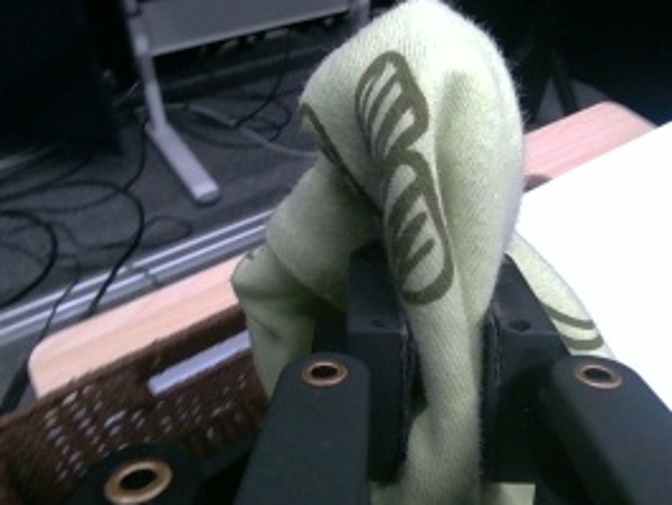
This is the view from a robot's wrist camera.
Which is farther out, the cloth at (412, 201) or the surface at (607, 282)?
The surface at (607, 282)

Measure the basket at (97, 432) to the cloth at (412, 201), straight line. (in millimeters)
323 millimeters

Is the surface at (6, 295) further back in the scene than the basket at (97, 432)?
Yes

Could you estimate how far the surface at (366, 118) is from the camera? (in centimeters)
8.4 centimeters

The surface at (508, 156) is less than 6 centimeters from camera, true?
No

